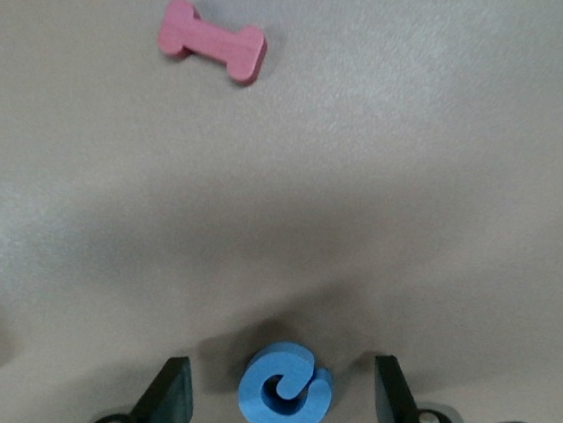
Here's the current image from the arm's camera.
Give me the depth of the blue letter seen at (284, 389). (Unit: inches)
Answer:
around 6.0 in
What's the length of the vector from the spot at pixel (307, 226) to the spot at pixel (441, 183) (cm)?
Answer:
around 4.7 cm
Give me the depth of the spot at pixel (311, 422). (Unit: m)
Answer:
around 0.153 m
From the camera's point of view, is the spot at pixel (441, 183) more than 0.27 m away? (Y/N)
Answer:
N
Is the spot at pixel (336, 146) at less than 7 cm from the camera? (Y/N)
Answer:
N
